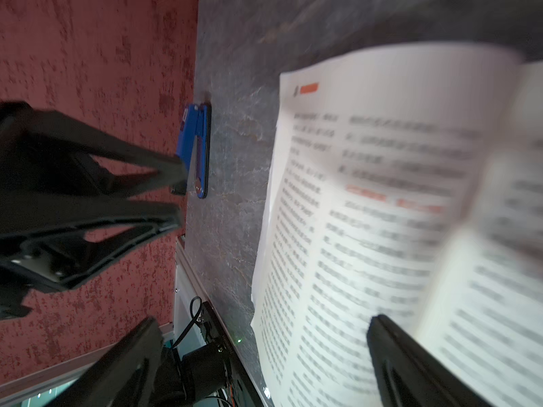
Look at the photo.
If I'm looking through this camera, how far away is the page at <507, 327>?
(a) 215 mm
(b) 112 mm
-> (b) 112 mm
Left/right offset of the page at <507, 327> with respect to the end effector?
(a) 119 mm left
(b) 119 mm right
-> (b) 119 mm right
